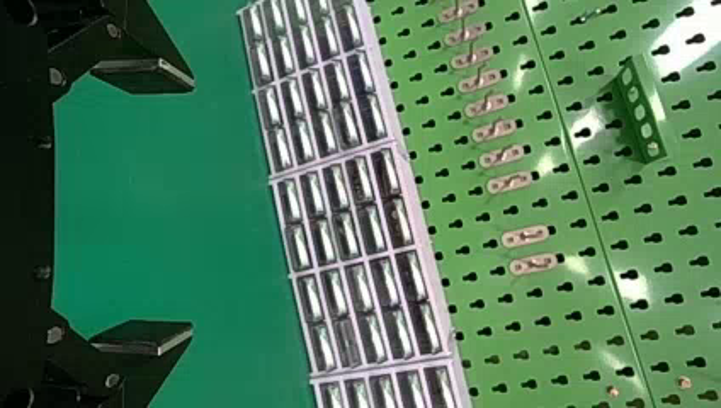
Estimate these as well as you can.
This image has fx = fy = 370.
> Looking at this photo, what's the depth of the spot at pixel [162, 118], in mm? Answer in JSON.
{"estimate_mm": 417}
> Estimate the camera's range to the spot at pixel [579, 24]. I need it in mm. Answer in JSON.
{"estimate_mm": 643}
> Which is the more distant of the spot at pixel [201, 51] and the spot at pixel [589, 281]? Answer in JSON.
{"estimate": "spot at pixel [589, 281]"}
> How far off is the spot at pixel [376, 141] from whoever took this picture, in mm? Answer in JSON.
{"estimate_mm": 573}
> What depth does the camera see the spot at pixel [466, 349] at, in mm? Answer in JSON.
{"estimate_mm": 658}
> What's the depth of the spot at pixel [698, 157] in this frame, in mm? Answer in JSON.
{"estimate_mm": 580}
